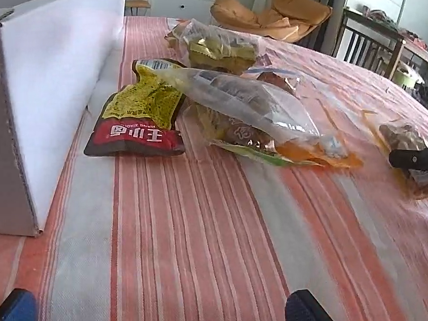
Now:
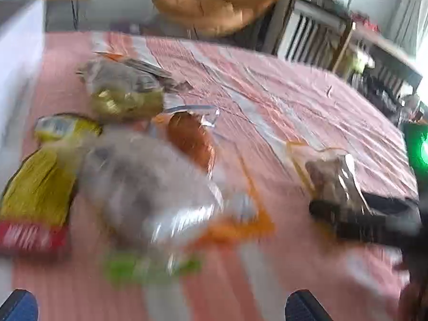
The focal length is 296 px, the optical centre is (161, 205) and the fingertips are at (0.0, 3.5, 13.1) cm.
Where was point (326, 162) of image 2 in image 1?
[397, 127]
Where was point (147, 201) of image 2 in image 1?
[262, 105]
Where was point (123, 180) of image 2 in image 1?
[235, 92]
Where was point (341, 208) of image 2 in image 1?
[420, 152]
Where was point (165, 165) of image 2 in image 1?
[271, 89]
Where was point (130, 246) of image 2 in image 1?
[244, 144]
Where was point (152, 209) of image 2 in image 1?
[268, 110]
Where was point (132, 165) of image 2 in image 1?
[242, 84]
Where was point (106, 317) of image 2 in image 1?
[217, 209]
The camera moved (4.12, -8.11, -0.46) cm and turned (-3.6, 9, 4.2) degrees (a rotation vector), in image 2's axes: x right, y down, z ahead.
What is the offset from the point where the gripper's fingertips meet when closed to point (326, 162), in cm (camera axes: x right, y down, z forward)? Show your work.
In image 1: (397, 127)
Lens distortion: too large to triangulate
Depth by eye ≈ 29.9 cm
Right of the camera ≈ 18.9 cm
Down from the camera ≈ -4.9 cm
Offset = (right, down, depth) − fingertips = (18.9, -4.9, 29.9) − (0.0, 3.5, 13.1) = (18.9, -8.4, 16.8) cm
Would the fingertips close on that exact spot? no
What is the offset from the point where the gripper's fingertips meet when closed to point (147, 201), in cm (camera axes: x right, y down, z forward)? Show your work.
In image 1: (262, 105)
Lens distortion: too large to triangulate
Depth by eye ≈ 19.1 cm
Right of the camera = (x − centre x) × depth ÷ focal length = (147 − 161) × 19.1 ÷ 296 = -0.9 cm
Down from the camera = (y − centre y) × depth ÷ focal length = (201 − 205) × 19.1 ÷ 296 = -0.3 cm
Offset = (right, down, depth) − fingertips = (-0.9, -0.3, 19.1) − (0.0, 3.5, 13.1) = (-0.9, -3.8, 6.0) cm
Would the fingertips close on that exact spot? no
